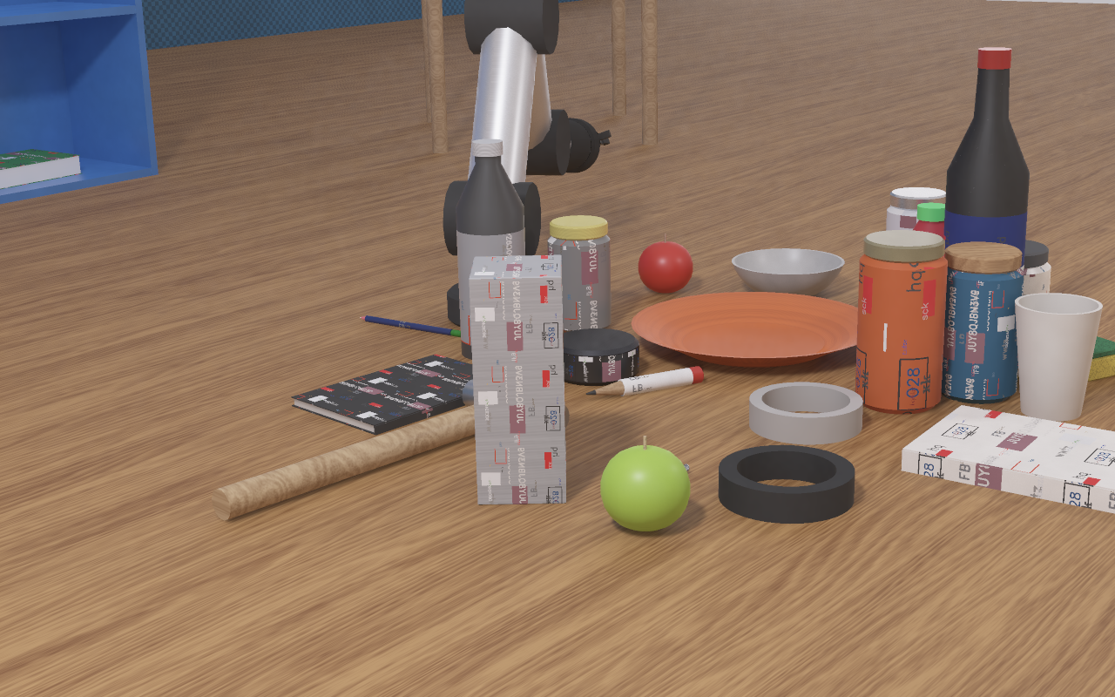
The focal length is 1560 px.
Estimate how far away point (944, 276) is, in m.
1.359
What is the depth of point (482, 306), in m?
1.156
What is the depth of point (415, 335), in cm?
166.0
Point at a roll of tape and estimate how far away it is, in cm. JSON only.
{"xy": [786, 498], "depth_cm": 114.9}
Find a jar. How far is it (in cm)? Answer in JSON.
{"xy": [583, 270], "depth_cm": 162.3}
